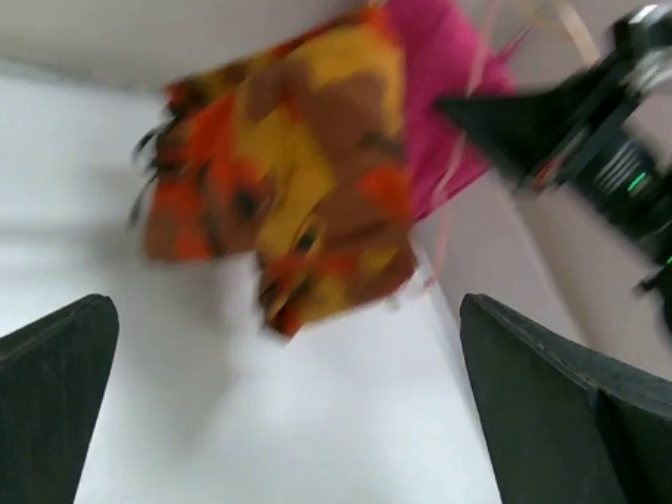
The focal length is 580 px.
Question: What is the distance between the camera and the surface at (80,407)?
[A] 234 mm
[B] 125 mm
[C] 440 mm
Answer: [B]

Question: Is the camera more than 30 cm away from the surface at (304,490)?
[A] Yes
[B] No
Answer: [A]

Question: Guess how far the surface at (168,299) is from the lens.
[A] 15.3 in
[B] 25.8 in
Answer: [B]

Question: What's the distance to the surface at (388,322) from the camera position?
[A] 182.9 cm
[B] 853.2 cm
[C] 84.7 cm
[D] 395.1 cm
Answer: [C]

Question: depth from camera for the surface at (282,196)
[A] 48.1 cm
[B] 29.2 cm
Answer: [A]

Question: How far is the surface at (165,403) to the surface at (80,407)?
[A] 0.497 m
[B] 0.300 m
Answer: [A]

